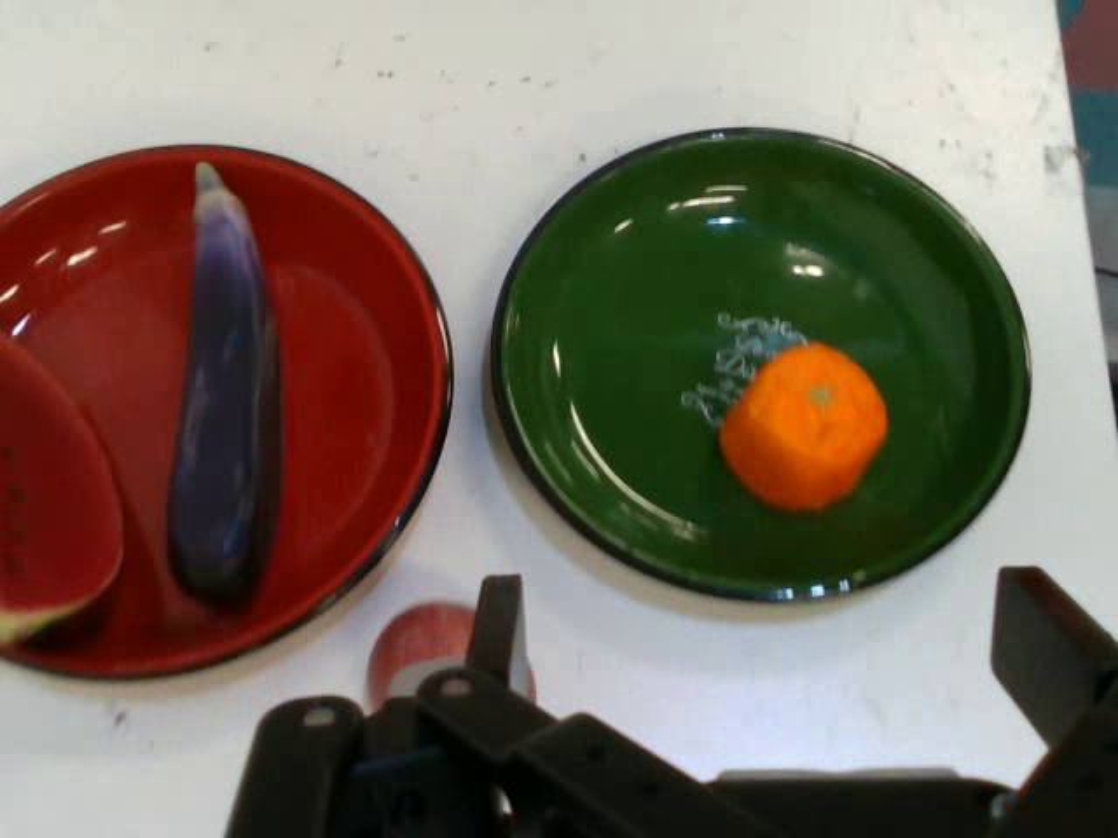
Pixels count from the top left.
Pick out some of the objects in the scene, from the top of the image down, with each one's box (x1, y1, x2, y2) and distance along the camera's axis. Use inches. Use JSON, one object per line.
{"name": "green plate", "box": [491, 129, 1029, 601], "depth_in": 19.1}
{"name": "red plate", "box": [0, 147, 452, 677], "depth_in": 19.5}
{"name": "purple eggplant", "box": [169, 162, 283, 606], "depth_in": 16.4}
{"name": "watermelon slice", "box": [0, 339, 122, 644], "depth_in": 16.1}

